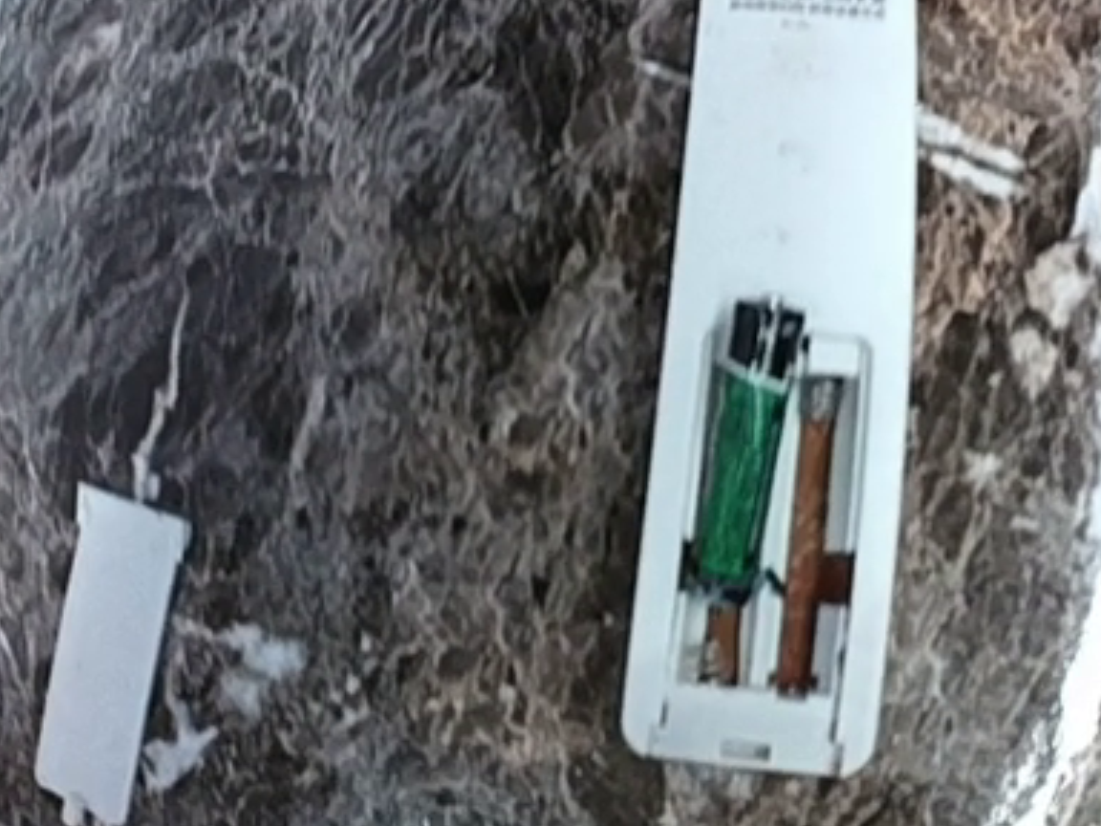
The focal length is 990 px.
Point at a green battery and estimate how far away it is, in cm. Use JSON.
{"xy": [749, 400], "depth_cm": 13.0}
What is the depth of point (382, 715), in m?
0.155
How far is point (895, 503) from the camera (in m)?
0.130
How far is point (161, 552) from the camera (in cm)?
16.5
